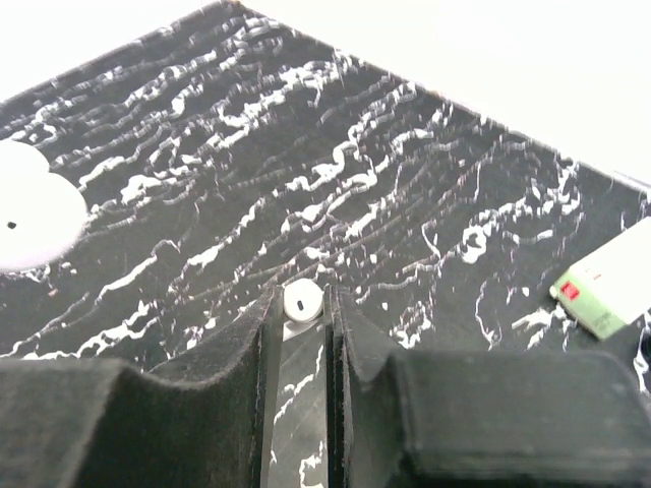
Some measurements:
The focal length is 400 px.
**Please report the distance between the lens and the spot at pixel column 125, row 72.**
In camera coordinates, the spot at pixel column 125, row 72 has a depth of 0.545 metres.

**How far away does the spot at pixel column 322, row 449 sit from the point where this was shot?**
The depth of the spot at pixel column 322, row 449 is 0.278 metres.

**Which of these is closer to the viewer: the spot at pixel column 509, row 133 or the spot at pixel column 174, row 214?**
Looking at the spot at pixel column 509, row 133 and the spot at pixel column 174, row 214, what sits nearer the lens is the spot at pixel column 174, row 214.

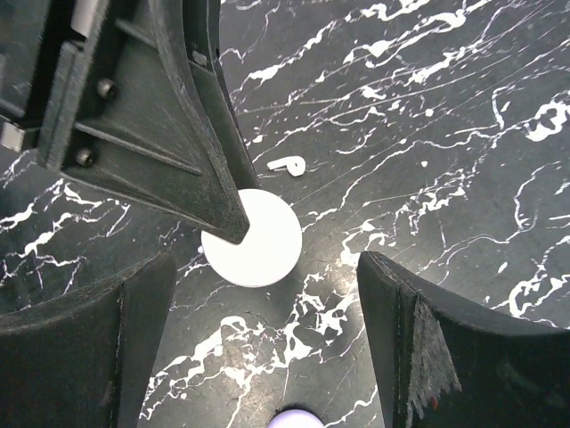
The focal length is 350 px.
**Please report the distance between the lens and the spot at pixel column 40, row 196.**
In camera coordinates, the spot at pixel column 40, row 196 has a depth of 0.330 metres.

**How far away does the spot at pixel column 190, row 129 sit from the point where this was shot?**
The depth of the spot at pixel column 190, row 129 is 0.138 metres.

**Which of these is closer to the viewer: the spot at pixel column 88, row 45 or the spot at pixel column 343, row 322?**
Looking at the spot at pixel column 88, row 45 and the spot at pixel column 343, row 322, what sits nearer the lens is the spot at pixel column 88, row 45.

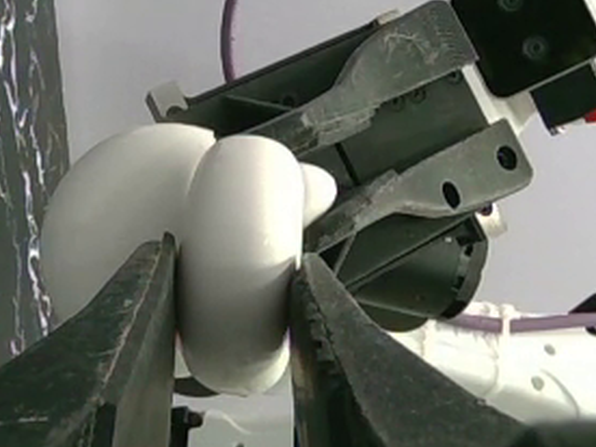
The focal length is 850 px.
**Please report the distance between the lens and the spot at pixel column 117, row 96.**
In camera coordinates, the spot at pixel column 117, row 96 has a depth of 0.779 metres.

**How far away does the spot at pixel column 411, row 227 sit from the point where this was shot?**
The depth of the spot at pixel column 411, row 227 is 0.253 metres.

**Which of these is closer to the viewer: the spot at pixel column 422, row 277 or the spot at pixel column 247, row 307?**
Looking at the spot at pixel column 422, row 277 and the spot at pixel column 247, row 307, what sits nearer the lens is the spot at pixel column 247, row 307.

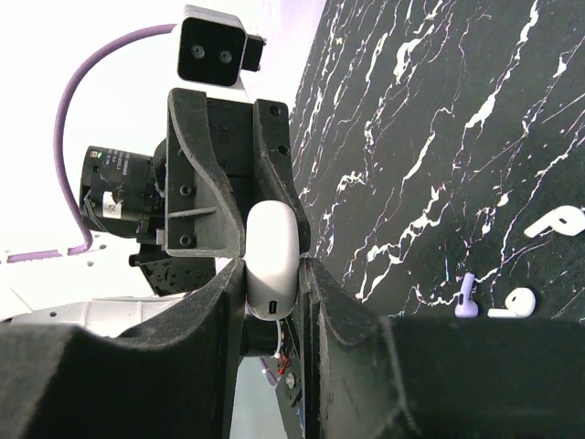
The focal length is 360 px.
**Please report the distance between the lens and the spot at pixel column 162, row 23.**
In camera coordinates, the spot at pixel column 162, row 23 has a depth of 0.529 metres.

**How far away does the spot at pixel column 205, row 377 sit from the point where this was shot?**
The depth of the spot at pixel column 205, row 377 is 0.069 metres.

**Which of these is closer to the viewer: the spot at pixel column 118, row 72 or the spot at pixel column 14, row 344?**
Looking at the spot at pixel column 118, row 72 and the spot at pixel column 14, row 344, what sits nearer the lens is the spot at pixel column 14, row 344.

